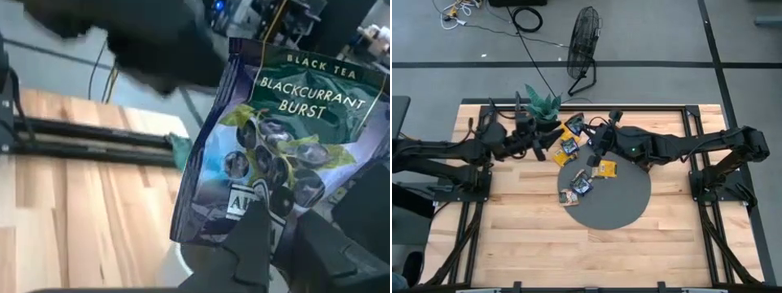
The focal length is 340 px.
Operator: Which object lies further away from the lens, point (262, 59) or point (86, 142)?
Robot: Point (86, 142) is deeper.
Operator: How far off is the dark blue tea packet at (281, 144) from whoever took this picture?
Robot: About 116 mm from the camera.
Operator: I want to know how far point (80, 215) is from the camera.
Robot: Maybe 493 mm.
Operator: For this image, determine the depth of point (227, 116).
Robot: That's 125 mm.
